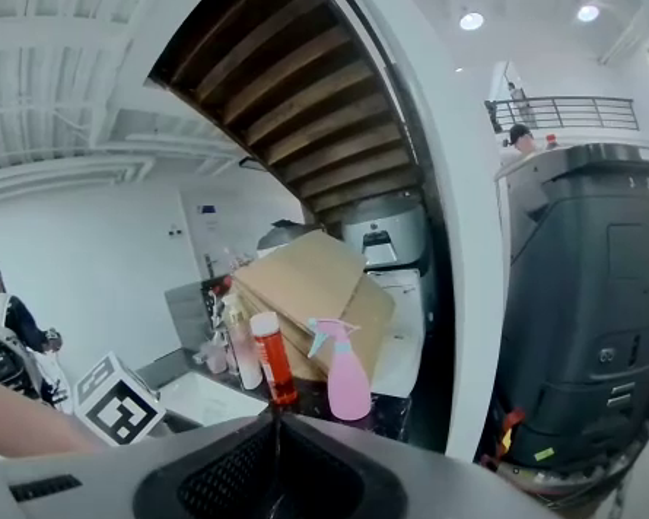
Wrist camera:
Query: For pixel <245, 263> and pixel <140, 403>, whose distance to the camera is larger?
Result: Pixel <245, 263>
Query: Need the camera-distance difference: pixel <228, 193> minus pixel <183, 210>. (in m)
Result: About 0.66 meters
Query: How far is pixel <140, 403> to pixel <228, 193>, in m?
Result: About 3.47 meters
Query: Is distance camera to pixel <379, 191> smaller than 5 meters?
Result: Yes
